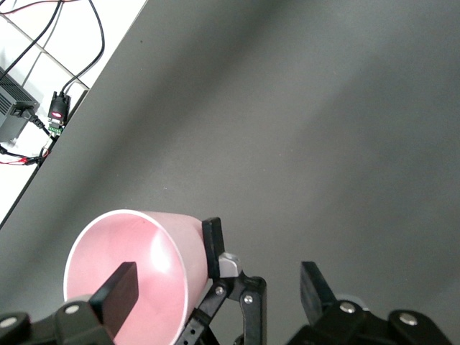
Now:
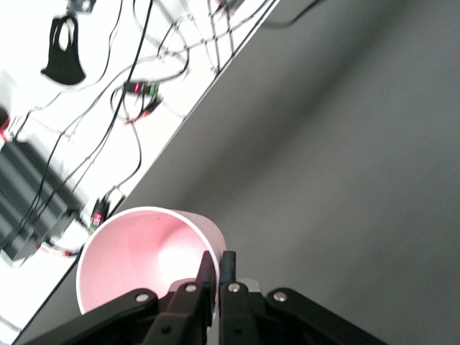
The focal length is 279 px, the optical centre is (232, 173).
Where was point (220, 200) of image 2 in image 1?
[199, 86]
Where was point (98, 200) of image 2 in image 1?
[55, 95]
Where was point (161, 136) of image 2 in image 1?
[126, 11]
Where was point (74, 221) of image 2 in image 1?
[28, 123]
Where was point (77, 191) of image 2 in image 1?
[27, 86]
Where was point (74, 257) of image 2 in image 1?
[33, 165]
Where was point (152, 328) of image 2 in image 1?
on the gripper
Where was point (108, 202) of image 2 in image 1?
[68, 97]
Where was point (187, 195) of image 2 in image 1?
[161, 82]
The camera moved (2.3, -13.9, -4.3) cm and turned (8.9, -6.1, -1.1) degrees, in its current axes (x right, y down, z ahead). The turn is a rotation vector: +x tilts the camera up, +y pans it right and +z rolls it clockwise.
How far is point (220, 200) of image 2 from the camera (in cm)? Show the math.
In image 1: (199, 86)
Lens distortion: small
Without the rotation = (199, 86) rotated by (-8.9, 6.1, 1.1) degrees = (231, 132)
Parallax in y = 132 - 200 = -68 px
Pixels from centre = 132 - 173 = -41 px
Depth = (focal length × move down - pixels from centre × move ahead) / parallax = (279 × (-13.9) - (-41) × (-4.3)) / (-68) = (-3878.1 - 176.3) / (-68) = -4054.4 / (-68) = 59.6 cm
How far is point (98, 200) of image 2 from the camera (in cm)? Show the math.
In image 1: (55, 95)
Lens distortion: small
Without the rotation = (55, 95) rotated by (-8.9, 6.1, 1.1) degrees = (100, 140)
Parallax in y = 140 - 200 = -60 px
Pixels from centre = 140 - 173 = -33 px
Depth = (focal length × move down - pixels from centre × move ahead) / parallax = (279 × (-13.9) - (-33) × (-4.3)) / (-60) = (-3878.1 - 141.9) / (-60) = -4020 / (-60) = 67.0 cm
